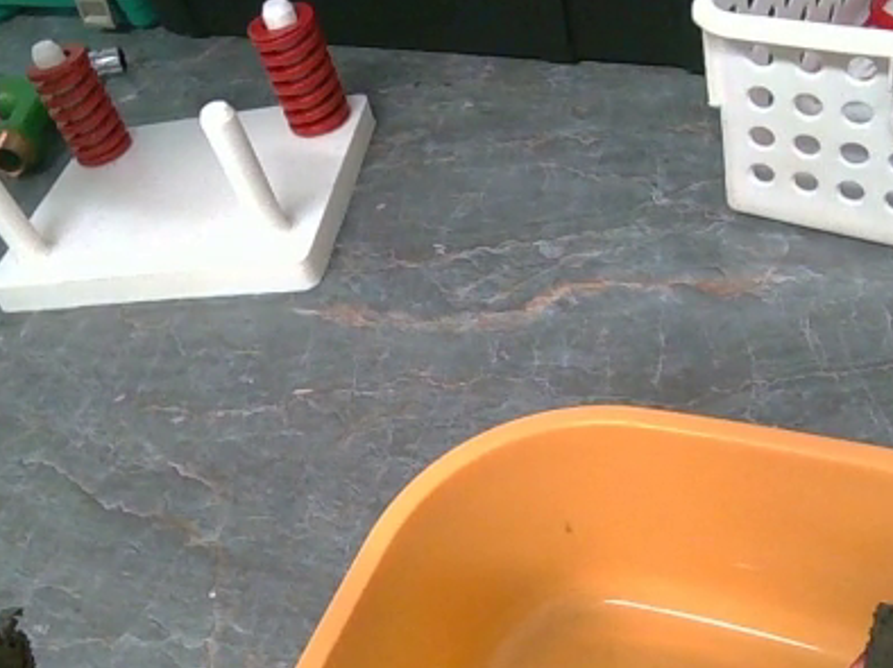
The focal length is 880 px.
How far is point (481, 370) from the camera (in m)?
0.298
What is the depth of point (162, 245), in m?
0.371
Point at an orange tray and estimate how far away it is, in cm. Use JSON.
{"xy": [572, 662], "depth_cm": 22.0}
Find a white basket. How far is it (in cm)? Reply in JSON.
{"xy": [828, 152], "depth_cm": 27.0}
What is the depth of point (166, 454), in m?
0.309
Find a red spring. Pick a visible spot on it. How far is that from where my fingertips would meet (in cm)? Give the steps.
Where the fingertips would meet: at (426, 655), depth ≈ 9.6 cm
Red spring: at (295, 50), depth ≈ 36.7 cm
Ahead = object depth - fingertip depth = 36.7 - 9.6 = 27.1 cm
Right of the fingertips ≈ -5.2 cm
Down from the fingertips ≈ -15.9 cm
Straight-line distance = sqrt(ahead^2 + right^2 + down^2) = sqrt(27.1^2 + (-5.2)^2 + (-15.9)^2) = 31.8 cm
